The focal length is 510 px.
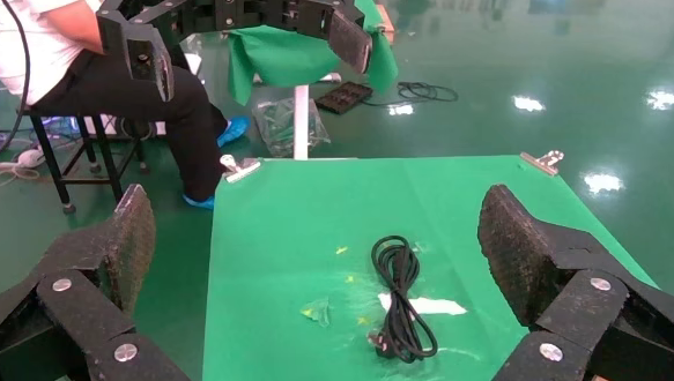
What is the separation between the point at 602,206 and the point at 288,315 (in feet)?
5.915

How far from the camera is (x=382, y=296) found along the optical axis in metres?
0.683

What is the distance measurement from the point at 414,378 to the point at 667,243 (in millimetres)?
1707

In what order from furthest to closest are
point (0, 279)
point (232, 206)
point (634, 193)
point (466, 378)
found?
point (634, 193) → point (0, 279) → point (232, 206) → point (466, 378)

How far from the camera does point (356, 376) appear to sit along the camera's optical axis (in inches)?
22.95

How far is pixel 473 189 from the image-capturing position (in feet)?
2.926

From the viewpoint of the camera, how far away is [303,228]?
780 millimetres

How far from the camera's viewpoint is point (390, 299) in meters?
0.679

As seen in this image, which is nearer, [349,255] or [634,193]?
[349,255]

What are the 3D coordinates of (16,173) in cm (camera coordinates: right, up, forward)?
(-136.6, 6.9, 200.9)

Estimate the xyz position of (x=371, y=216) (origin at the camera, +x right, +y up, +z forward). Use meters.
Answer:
(0.053, -0.041, 0.815)

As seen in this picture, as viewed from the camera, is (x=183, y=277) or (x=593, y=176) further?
(x=593, y=176)

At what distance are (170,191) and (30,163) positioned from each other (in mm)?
659

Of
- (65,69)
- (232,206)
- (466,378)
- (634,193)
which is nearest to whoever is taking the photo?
(466,378)

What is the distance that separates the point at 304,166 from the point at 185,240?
3.380ft

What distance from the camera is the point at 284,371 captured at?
0.580m

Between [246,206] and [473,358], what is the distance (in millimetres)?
403

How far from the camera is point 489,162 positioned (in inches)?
38.09

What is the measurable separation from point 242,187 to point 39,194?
4.866ft

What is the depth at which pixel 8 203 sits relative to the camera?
73.21 inches

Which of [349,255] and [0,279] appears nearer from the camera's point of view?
[349,255]

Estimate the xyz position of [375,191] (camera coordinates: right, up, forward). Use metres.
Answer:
(0.062, 0.000, 0.869)

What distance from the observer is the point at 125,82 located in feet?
4.074
